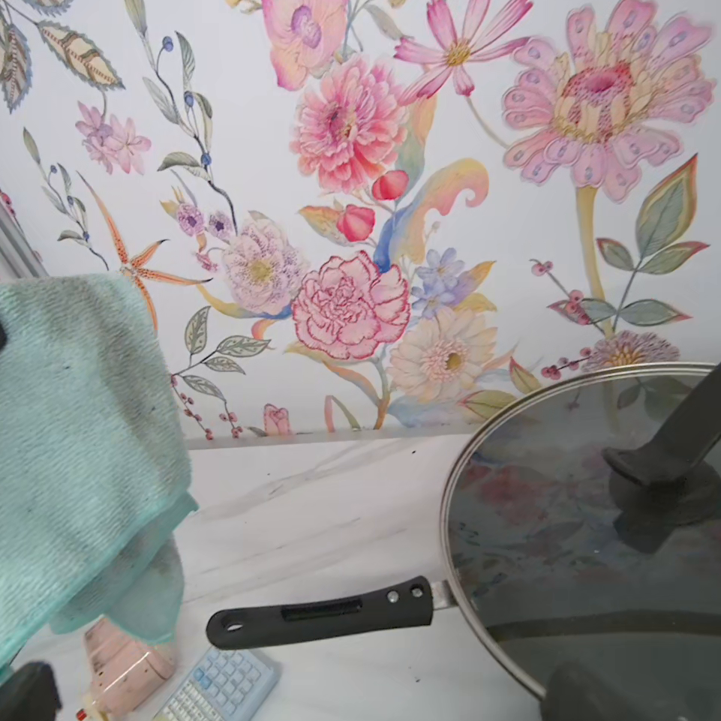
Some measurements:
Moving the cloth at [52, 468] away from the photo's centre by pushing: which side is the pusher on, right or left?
right

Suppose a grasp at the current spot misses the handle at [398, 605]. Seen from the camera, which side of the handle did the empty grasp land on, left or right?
left

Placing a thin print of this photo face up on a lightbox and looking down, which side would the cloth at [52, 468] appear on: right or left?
left

